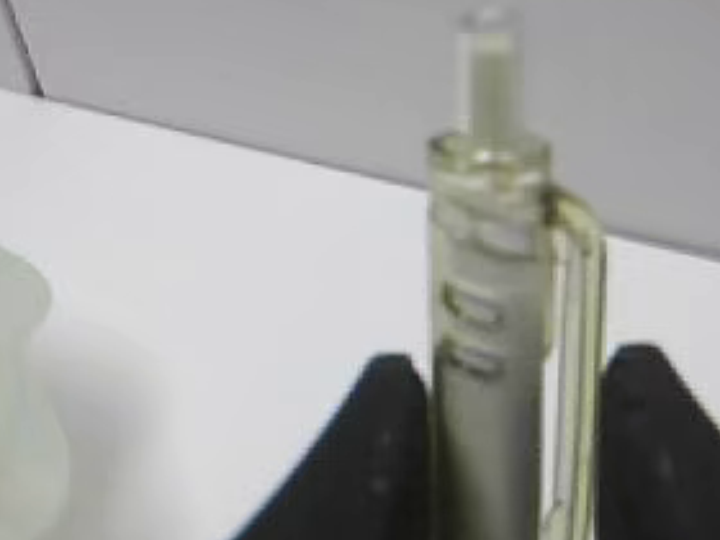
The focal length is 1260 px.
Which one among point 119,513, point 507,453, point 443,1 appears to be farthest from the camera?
point 443,1

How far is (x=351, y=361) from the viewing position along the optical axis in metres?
0.339

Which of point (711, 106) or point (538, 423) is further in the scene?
point (711, 106)

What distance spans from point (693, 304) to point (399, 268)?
83mm

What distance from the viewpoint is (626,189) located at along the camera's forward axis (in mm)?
378

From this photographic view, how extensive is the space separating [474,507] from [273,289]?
24.1cm

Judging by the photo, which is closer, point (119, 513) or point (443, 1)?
point (119, 513)

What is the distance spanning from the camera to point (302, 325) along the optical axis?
35.0 cm

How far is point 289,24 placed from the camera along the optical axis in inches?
15.67

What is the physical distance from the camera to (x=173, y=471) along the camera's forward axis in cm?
31.9

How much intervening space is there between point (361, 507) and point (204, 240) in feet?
0.962

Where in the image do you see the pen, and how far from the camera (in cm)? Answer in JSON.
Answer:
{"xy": [497, 471], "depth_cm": 12.1}

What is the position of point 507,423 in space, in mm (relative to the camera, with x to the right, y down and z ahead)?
(14, 15, 120)

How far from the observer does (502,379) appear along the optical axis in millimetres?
118

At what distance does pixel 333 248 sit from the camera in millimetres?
370

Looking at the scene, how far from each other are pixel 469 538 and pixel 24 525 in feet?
0.682

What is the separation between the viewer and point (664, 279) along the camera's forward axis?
0.344 metres

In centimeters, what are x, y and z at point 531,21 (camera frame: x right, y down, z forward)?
(4.8, -7.1, 35.4)
